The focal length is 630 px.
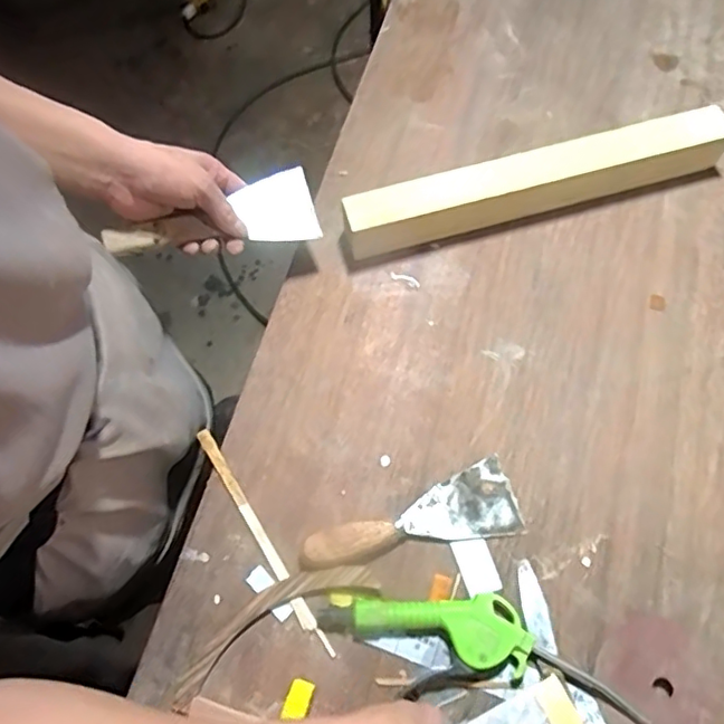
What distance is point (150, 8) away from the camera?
226.1cm

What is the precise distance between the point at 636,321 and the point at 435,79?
1.214 feet

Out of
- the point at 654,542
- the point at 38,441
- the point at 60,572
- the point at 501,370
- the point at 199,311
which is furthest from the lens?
the point at 199,311

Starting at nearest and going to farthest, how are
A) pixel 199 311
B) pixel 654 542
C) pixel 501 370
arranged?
pixel 654 542 < pixel 501 370 < pixel 199 311

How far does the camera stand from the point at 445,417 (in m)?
0.578

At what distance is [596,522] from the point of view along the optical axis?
0.538 m

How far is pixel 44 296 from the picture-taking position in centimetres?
34.2

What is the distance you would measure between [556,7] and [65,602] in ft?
2.787

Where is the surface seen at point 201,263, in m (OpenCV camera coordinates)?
(-0.413, -0.255, 1.632)

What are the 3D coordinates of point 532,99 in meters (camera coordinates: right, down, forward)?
(0.196, -0.302, 0.729)

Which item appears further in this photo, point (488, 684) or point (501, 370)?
point (501, 370)

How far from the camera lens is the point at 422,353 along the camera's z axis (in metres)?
0.603

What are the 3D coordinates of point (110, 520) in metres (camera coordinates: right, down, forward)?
(-0.193, 0.121, 0.485)

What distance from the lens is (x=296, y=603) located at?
0.514 metres

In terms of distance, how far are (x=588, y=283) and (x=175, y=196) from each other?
40.0cm

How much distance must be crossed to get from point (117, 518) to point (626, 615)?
1.346ft

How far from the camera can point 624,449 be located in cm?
56.4

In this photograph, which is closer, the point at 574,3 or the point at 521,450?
the point at 521,450

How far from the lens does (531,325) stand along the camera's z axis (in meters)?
0.618

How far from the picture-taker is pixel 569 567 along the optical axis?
0.526 meters

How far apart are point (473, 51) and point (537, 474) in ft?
1.725

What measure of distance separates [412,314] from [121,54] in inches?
72.29

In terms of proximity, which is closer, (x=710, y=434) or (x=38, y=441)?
(x=38, y=441)
